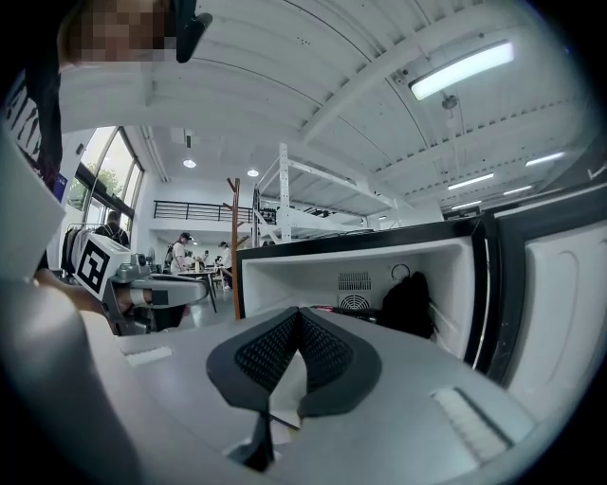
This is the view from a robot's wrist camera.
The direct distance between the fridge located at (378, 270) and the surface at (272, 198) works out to 1.31 m.
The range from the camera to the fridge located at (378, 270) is 0.34 m.
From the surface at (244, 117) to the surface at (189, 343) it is 2.02 m.
